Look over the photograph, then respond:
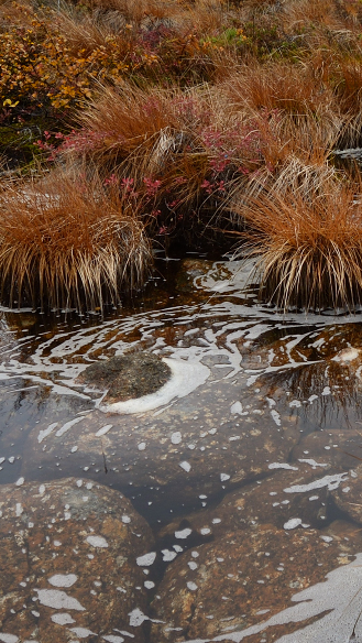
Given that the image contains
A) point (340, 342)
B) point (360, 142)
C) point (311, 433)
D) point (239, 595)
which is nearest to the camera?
point (239, 595)

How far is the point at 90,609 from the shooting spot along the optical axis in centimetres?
259

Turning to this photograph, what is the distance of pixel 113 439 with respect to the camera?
363 centimetres

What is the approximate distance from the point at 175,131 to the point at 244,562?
15.4 feet

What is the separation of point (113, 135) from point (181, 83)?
9.44ft

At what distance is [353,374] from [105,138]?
3.68 m

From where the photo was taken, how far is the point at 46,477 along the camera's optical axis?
334 cm

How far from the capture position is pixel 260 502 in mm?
3098

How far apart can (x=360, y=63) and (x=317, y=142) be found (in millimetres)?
3370

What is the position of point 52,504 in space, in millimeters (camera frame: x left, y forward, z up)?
(594, 3135, -840)

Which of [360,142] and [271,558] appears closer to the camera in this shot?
[271,558]

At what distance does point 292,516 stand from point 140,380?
1.51m

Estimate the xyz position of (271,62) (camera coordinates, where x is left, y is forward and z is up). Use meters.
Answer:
(-1.31, 9.37, 3.77)

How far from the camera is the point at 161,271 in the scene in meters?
5.93

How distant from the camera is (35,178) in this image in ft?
21.4

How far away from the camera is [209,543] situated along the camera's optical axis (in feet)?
9.51

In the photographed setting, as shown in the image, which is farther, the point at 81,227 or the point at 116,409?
the point at 81,227

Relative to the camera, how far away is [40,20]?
30.2 feet

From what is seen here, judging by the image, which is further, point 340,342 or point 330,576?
point 340,342

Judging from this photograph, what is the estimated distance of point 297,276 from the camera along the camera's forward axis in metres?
4.95

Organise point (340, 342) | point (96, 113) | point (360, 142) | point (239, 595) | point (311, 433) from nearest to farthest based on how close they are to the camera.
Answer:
point (239, 595)
point (311, 433)
point (340, 342)
point (96, 113)
point (360, 142)

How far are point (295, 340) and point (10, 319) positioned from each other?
214 cm

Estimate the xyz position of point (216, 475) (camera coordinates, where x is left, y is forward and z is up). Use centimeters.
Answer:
(-18, 331, -75)
